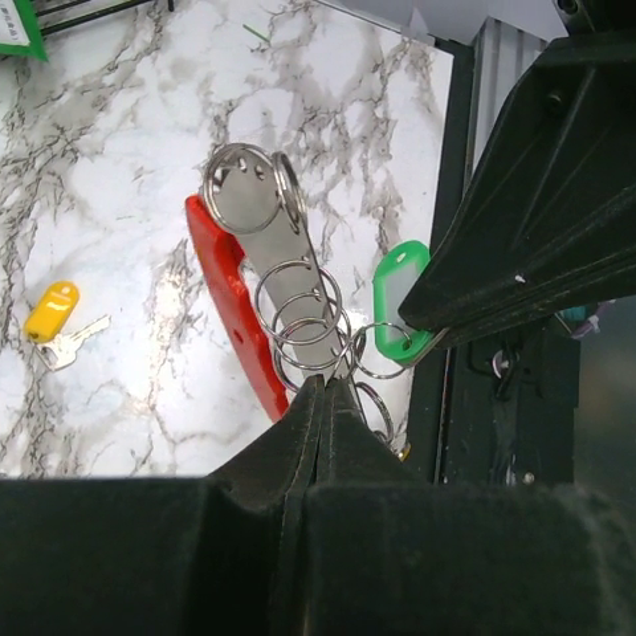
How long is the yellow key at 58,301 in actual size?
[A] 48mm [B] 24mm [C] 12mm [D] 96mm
A
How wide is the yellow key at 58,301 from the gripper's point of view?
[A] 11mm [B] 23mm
B
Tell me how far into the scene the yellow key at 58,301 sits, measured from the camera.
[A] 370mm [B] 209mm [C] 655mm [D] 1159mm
A
